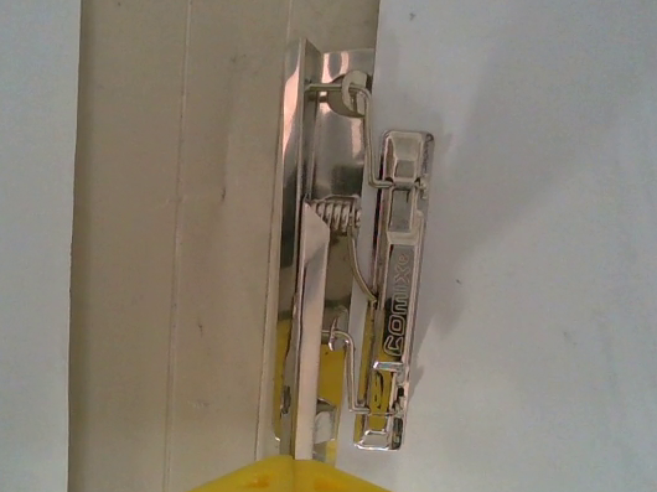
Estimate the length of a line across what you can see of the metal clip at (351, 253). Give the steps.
Actual size ≈ 3.0 cm
Opposite edges: (281, 248), (421, 258)
Apparent size = sqrt((421 - 281)^2 + (258 - 248)^2) = 140 px
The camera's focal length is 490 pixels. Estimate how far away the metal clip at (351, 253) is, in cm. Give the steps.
Distance = focal length * actual size / apparent size = 490 * 3.0 / 140 = 10.5 cm
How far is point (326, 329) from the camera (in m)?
0.10
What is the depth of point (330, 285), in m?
0.10
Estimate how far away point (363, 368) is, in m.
0.10
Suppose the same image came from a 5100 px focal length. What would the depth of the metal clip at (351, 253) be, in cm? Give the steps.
Distance = focal length * actual size / apparent size = 5100 * 3.0 / 140 = 109.3 cm
